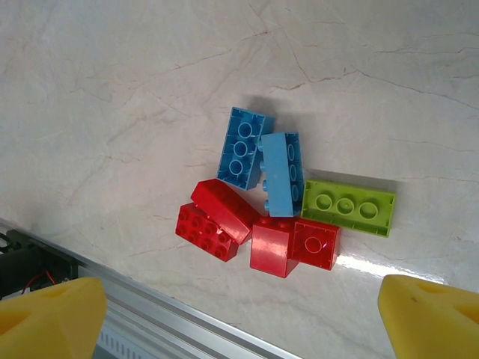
Is the green brick at 353,207 too wide for fingers limited to a 68 millimeters opening? Answer yes or no. No
left or right: which way should the green brick at 353,207 move to be centred horizontally in the shot? left
